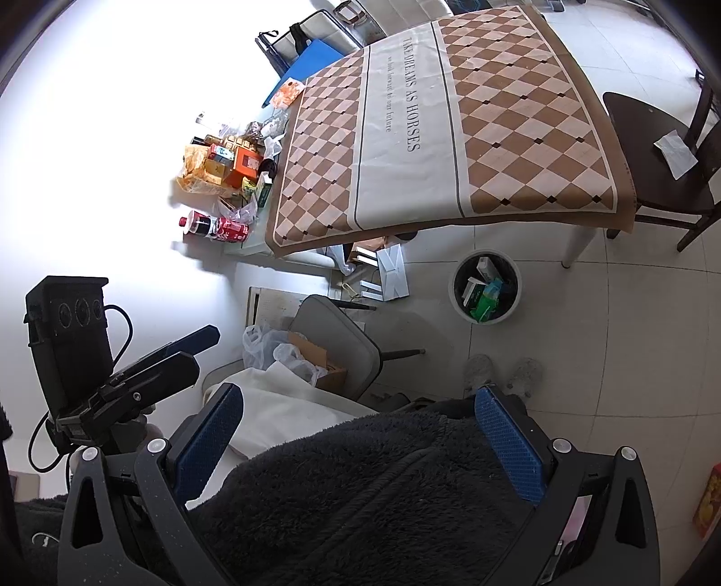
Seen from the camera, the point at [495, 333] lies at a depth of 104.0 centimeters.
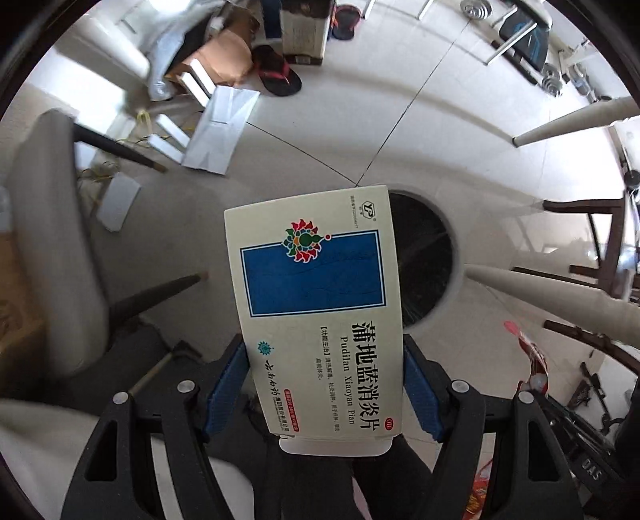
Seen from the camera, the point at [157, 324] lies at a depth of 60.3 centimeters.
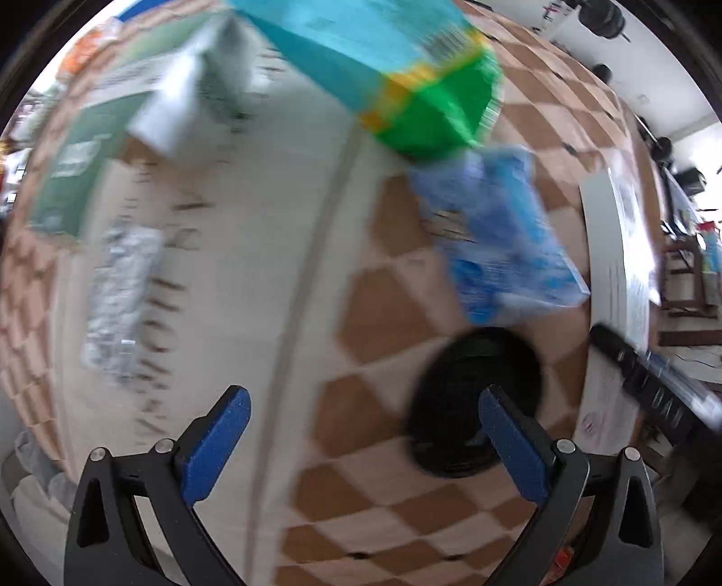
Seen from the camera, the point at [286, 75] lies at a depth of 13.4 centimeters.
